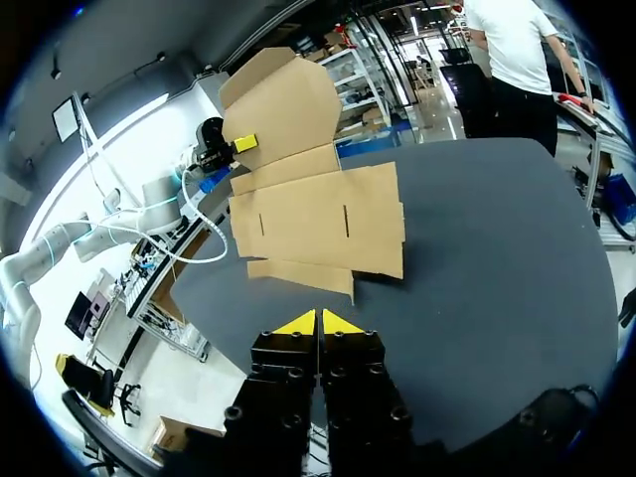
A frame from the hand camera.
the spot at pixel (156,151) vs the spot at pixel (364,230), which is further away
The spot at pixel (156,151)
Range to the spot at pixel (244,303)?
394 millimetres
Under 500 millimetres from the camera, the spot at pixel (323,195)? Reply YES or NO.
YES
